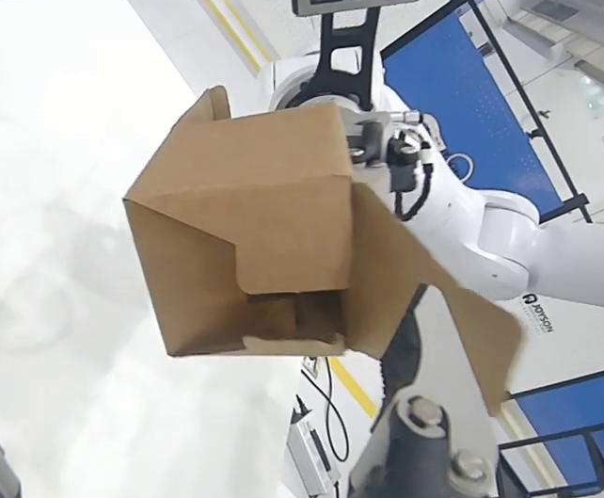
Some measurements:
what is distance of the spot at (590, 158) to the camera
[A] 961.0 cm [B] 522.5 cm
B
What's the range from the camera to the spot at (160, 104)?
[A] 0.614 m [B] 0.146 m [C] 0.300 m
A
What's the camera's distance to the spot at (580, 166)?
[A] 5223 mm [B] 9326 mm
A
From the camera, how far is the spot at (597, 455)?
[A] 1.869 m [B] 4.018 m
A
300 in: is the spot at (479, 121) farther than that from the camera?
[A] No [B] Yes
A
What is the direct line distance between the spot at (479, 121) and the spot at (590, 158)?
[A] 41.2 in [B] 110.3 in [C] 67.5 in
B
